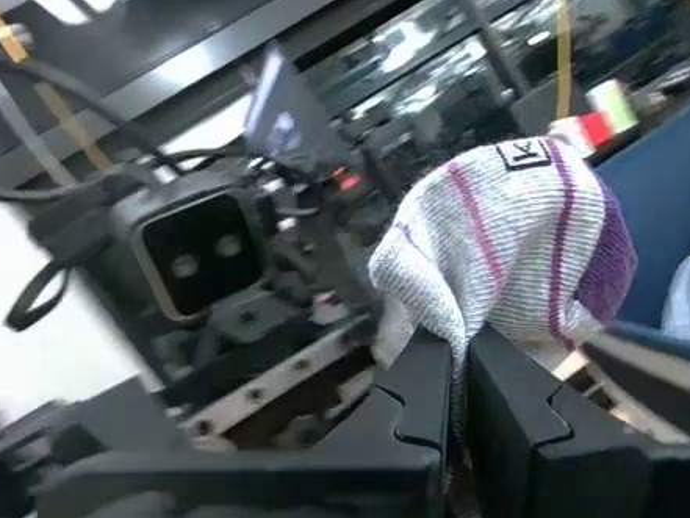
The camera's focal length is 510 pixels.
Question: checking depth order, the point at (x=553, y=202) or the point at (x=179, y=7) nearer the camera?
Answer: point at (x=553, y=202)

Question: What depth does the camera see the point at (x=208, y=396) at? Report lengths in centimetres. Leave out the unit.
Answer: 19.7

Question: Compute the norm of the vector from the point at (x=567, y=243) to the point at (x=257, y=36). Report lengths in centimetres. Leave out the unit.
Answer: 423.7

